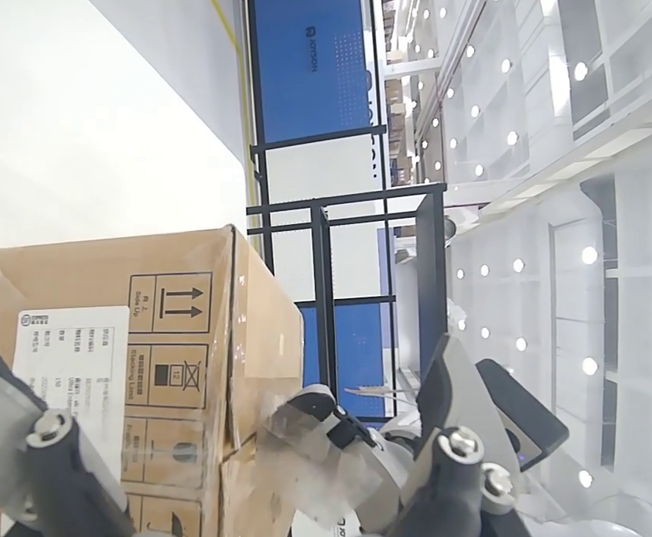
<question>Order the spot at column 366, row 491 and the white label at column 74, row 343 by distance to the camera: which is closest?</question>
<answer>The white label at column 74, row 343.</answer>
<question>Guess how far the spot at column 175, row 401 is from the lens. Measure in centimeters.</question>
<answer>16.4 cm.</answer>
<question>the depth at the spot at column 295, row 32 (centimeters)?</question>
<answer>336.2 cm.</answer>
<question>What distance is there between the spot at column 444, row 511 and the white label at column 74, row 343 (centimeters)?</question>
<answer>18.7 cm.</answer>
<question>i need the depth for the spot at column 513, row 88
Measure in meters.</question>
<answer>4.998 m.</answer>
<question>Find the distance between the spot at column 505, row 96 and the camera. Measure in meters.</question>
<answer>5.154 m.</answer>
